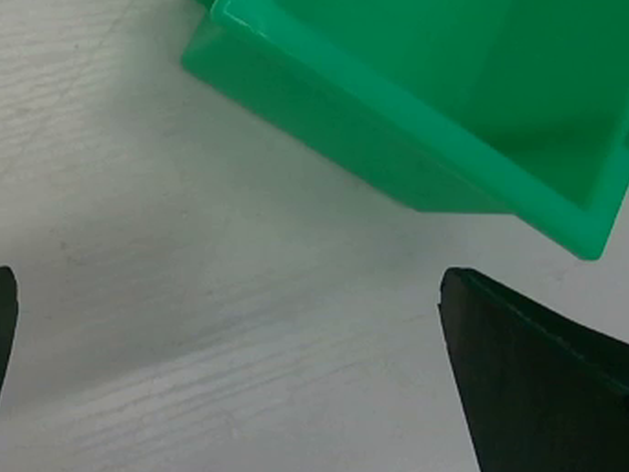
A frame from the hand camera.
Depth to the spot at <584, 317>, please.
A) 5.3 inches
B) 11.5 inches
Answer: B
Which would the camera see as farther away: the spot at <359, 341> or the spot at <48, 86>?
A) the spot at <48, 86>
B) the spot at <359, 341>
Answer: B
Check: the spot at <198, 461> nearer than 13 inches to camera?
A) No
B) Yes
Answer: B
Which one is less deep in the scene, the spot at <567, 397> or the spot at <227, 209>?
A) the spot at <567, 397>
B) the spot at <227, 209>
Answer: A
